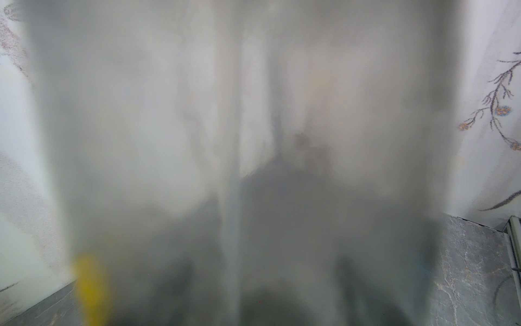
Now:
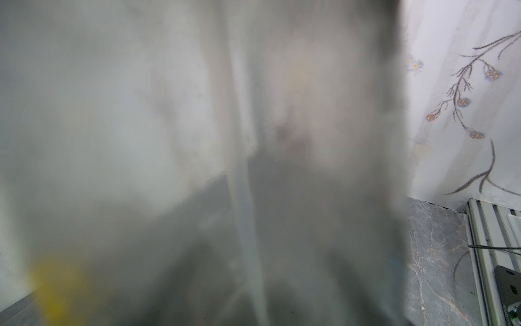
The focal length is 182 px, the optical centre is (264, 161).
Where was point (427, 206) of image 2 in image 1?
[460, 223]
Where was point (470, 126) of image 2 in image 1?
[510, 136]
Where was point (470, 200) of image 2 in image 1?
[511, 217]
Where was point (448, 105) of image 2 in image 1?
[484, 113]
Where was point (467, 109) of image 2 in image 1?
[506, 118]
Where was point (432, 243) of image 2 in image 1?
[468, 264]
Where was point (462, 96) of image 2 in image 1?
[501, 104]
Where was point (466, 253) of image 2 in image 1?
[509, 277]
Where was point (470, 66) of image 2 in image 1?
[510, 72]
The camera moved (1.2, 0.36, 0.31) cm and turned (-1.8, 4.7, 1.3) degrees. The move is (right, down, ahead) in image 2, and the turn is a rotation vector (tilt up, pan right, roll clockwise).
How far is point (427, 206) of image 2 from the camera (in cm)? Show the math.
In image 1: (460, 223)
Lens distortion: small
With the camera's turn undone = (460, 223) rotated by (1.8, -4.7, -1.3) degrees = (430, 208)
Parallax in x = 430 − 427 = 3 px, too small to triangulate
Depth by eye ≈ 50.2 cm
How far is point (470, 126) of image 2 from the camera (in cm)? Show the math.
In image 1: (510, 136)
Lens distortion: small
With the camera's turn undone = (510, 136) rotated by (1.8, -4.7, -1.3) degrees = (472, 128)
Parallax in x = 472 − 470 = 2 px, too small to triangulate
Depth by eye ≈ 45.4 cm
